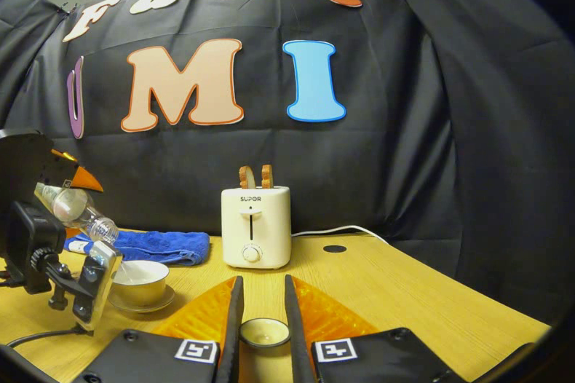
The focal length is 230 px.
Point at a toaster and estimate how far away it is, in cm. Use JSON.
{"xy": [255, 226], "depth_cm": 41.0}
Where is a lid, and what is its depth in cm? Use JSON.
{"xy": [263, 333], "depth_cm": 9.7}
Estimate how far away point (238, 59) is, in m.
0.61
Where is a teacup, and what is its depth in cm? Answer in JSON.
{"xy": [141, 281], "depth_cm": 22.3}
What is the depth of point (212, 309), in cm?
9.7
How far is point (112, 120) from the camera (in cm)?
61.1
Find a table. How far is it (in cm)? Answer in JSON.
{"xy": [383, 287], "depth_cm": 29.5}
